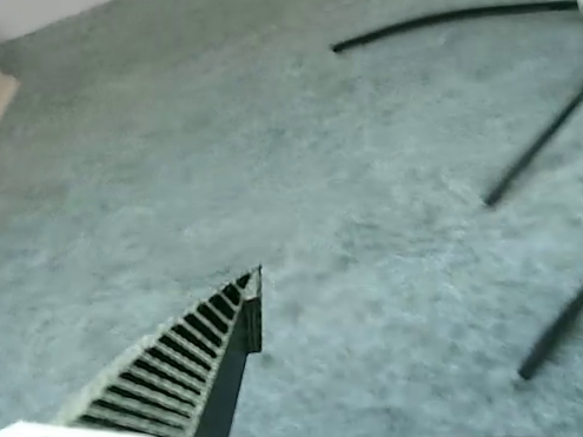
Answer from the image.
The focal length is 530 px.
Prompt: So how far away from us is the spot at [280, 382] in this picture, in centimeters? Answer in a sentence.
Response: The spot at [280, 382] appears at a camera distance of 21.4 cm.

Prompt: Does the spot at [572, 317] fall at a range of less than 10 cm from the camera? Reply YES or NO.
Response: NO.

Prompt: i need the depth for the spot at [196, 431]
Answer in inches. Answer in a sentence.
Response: The range from the camera to the spot at [196, 431] is 3.4 in.

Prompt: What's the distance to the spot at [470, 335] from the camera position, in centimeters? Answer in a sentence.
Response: Along the camera's viewing axis, the spot at [470, 335] is 19.9 cm out.

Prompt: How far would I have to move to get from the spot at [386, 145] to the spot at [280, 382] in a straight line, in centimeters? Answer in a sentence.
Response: The spot at [386, 145] and the spot at [280, 382] are 12.0 cm apart.

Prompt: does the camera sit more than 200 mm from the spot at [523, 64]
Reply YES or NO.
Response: YES.

